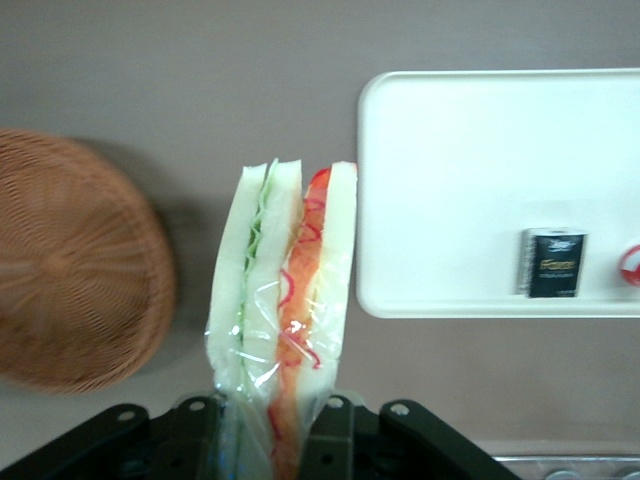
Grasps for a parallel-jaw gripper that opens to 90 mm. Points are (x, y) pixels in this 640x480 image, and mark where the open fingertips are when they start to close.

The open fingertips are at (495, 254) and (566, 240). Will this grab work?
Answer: No

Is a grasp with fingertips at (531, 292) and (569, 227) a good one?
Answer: No

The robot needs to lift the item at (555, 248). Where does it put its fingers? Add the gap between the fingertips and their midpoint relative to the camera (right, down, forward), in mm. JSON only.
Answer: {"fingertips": [[513, 263], [586, 261]], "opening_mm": 82, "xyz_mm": [257, 20, 436]}

